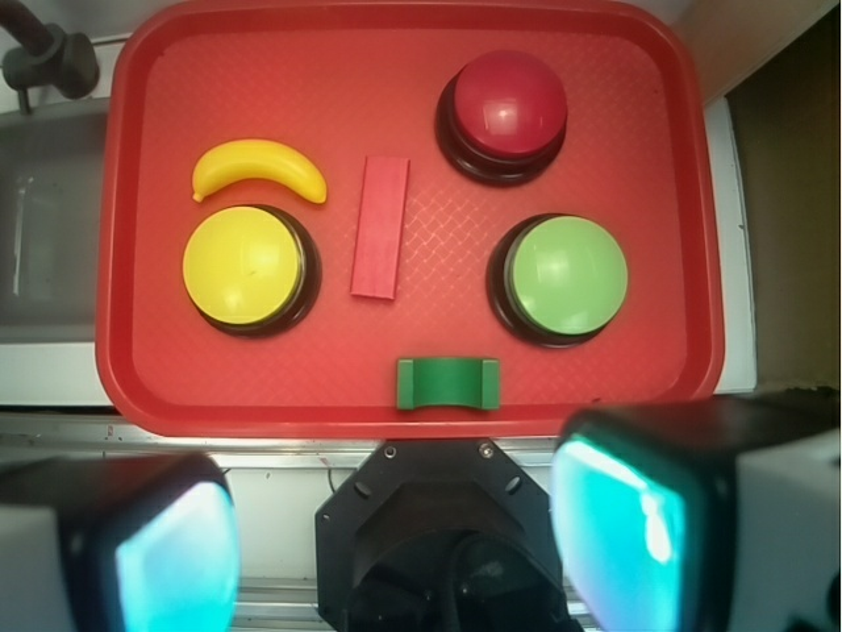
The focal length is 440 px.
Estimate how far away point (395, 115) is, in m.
0.296
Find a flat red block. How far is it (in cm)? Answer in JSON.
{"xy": [380, 228], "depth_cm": 27.9}
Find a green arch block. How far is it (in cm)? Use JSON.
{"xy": [449, 385], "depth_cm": 26.5}
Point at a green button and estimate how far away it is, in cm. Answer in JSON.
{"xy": [565, 275], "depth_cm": 25.7}
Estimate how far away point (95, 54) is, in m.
0.291
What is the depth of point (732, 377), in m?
0.301
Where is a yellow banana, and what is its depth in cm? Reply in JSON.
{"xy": [258, 167], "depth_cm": 27.4}
